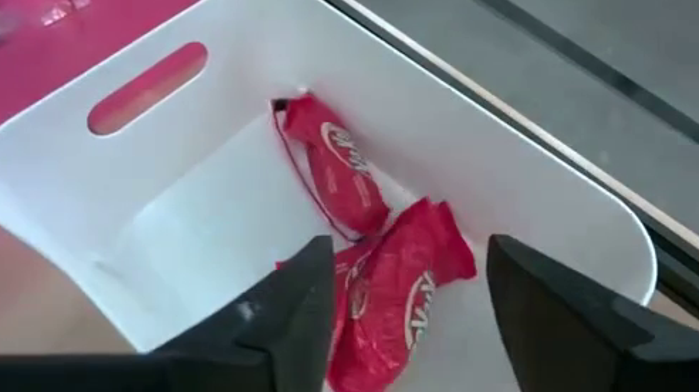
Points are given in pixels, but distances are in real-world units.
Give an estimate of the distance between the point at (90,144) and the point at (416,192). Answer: That's roughly 14.3 centimeters.
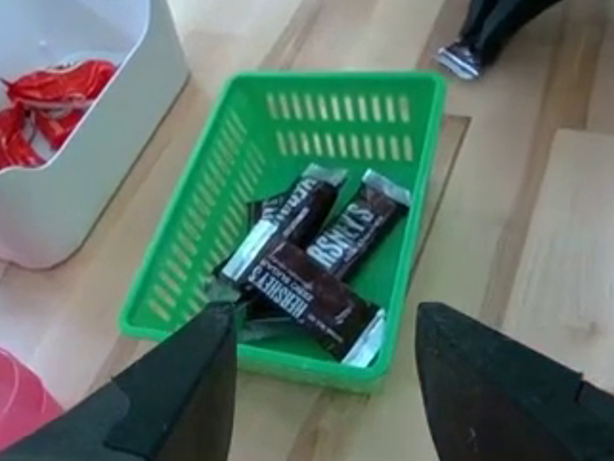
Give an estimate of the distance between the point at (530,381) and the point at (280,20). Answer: That's roughly 40.0 centimeters.
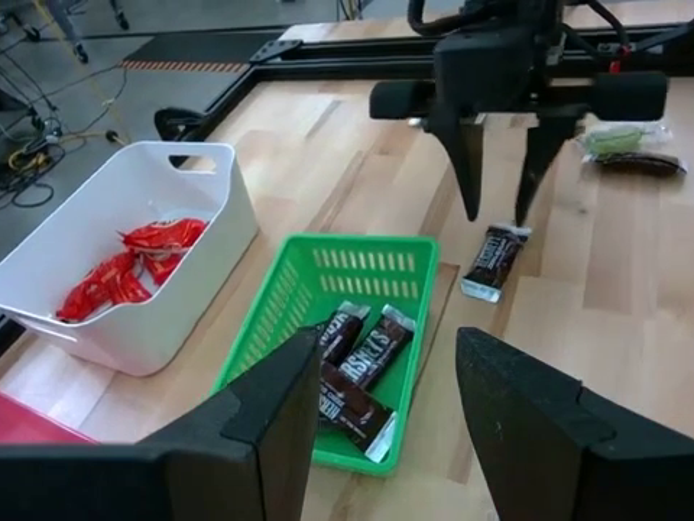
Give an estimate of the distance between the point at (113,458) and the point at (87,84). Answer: That's roughly 415.5 centimeters.
